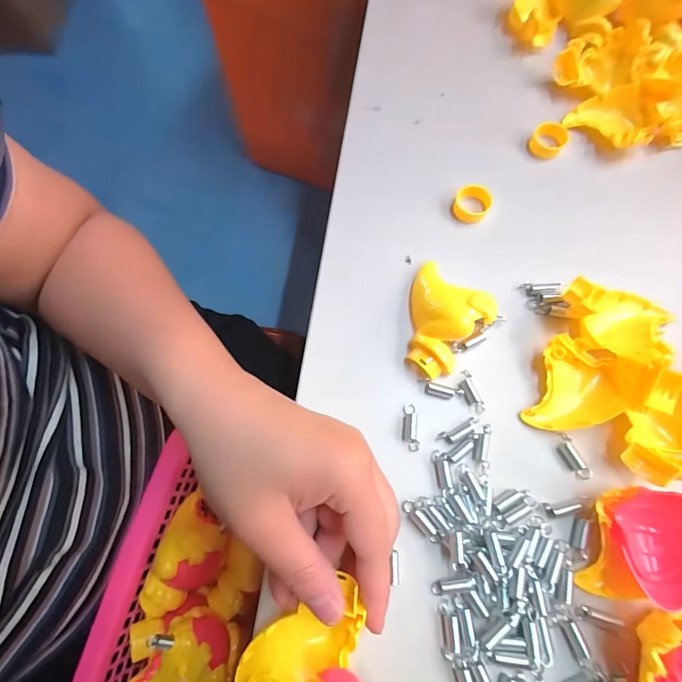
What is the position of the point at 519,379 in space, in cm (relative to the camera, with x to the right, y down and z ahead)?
(11.4, 2.4, 24.1)

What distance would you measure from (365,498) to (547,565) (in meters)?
0.12

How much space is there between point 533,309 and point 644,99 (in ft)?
0.60

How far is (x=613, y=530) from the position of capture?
197 millimetres

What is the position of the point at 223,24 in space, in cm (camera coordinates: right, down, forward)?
(-26.9, -72.5, 86.5)

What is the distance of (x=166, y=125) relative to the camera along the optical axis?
151.0 centimetres

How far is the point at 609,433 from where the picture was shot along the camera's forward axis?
0.739 ft

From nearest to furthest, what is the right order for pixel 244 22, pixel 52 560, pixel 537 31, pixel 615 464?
1. pixel 615 464
2. pixel 52 560
3. pixel 537 31
4. pixel 244 22

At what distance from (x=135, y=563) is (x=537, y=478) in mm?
295

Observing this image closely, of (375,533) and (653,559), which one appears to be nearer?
(375,533)

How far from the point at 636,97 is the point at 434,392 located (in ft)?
0.88

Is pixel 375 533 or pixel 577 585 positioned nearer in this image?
pixel 375 533

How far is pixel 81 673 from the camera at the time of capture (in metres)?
0.26

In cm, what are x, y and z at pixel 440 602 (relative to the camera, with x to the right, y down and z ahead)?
(5.4, 14.2, 20.4)

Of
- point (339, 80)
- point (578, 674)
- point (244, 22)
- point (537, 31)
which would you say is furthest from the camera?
point (244, 22)

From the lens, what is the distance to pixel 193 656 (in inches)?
9.31

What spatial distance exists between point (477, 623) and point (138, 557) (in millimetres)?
247

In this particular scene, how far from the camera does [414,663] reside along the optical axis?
200mm

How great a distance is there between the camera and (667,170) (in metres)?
0.29

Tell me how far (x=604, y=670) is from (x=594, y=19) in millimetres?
445

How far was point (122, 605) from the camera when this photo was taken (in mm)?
280

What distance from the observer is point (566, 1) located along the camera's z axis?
0.31 m

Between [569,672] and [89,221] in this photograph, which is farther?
[89,221]
